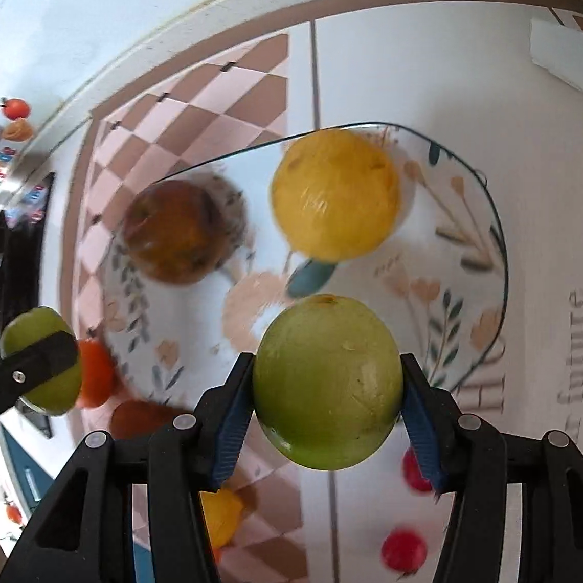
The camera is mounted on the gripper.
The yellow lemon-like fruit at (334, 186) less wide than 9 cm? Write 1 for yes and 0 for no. 1
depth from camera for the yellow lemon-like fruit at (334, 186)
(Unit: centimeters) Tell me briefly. I'd estimate 12.0 cm.
